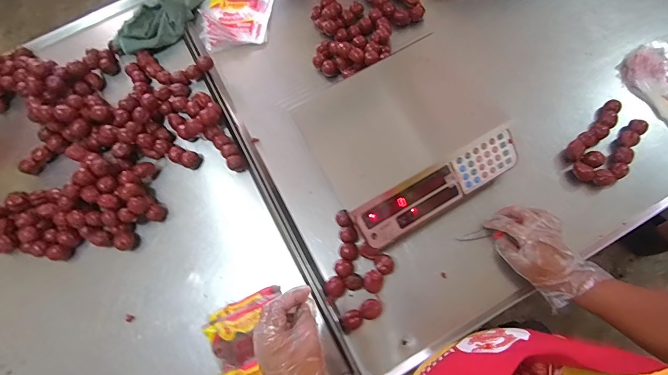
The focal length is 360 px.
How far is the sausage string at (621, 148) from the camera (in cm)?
75.2
